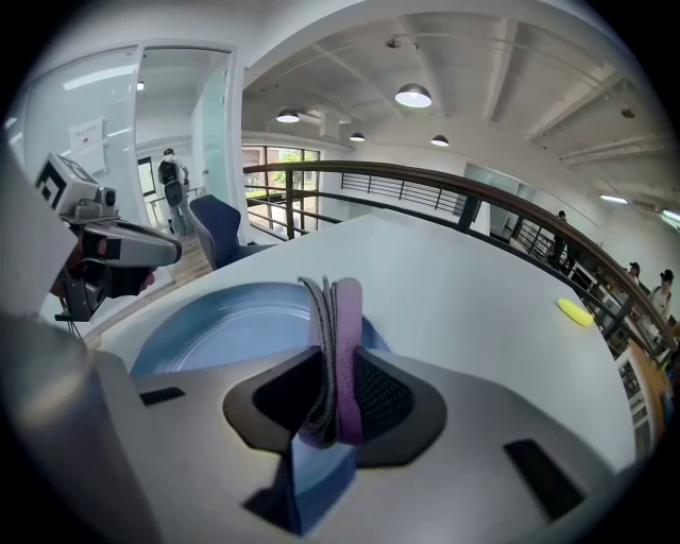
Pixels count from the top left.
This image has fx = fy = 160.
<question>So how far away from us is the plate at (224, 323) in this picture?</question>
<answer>about 6.1 inches</answer>
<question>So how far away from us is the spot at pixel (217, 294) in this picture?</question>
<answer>about 6.4 inches</answer>
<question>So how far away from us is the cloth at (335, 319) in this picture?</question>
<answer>about 4.5 inches</answer>
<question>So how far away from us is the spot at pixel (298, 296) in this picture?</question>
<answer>about 7.5 inches</answer>
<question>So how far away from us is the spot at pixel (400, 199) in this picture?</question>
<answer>about 239.4 inches</answer>
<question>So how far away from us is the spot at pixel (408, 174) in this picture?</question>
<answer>about 27.8 inches</answer>
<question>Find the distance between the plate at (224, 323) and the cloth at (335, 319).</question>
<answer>about 5.4 inches</answer>
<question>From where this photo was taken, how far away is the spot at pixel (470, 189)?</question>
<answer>about 22.1 inches</answer>
